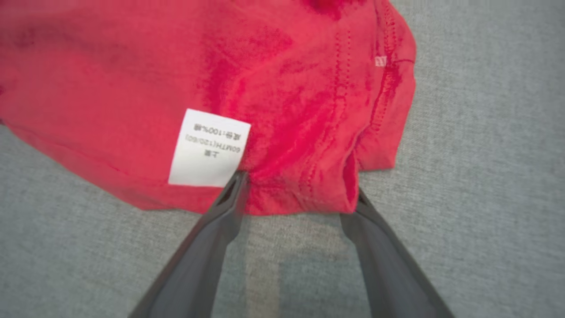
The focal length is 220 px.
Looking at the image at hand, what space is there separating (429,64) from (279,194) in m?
0.112

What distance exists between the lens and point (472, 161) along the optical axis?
101 millimetres

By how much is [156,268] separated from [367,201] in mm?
98

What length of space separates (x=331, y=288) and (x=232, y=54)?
11.2cm

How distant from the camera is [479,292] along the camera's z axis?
0.084 metres

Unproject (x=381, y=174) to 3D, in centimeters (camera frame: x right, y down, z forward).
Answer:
(4.7, 0.8, 10.2)

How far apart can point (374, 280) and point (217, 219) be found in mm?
54

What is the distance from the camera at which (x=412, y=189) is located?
3.87 inches

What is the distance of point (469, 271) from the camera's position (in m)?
0.087

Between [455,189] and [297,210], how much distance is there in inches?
2.87

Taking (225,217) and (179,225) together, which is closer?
(225,217)

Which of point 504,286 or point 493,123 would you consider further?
point 493,123

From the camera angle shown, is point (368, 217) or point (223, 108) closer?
point (368, 217)

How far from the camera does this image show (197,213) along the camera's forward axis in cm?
10.3

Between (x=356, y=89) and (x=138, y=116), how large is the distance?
10.2 centimetres

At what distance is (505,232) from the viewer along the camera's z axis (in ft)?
0.295

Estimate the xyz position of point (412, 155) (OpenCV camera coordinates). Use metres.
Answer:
(0.063, -0.001, 0.104)

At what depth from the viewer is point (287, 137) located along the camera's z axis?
0.099 meters

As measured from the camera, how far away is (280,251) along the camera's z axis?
95mm

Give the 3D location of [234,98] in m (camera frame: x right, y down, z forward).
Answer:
(-0.022, -0.027, 0.099)

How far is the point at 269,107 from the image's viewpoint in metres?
0.098
